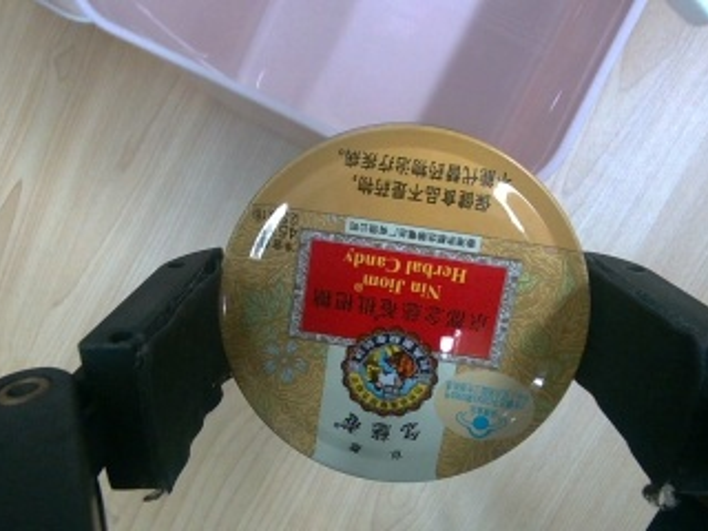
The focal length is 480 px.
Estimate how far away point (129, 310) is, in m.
0.07
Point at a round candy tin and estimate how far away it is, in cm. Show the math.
Pixel: (403, 317)
Edges: (222, 303), (587, 303)
Apparent size = 587 − 222 = 365 px
Real size ≈ 6.7 cm
Depth = focal length × real size ÷ apparent size = 480 × 6.7 ÷ 365 = 8.8 cm
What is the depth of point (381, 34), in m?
0.25
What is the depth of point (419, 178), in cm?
8.3
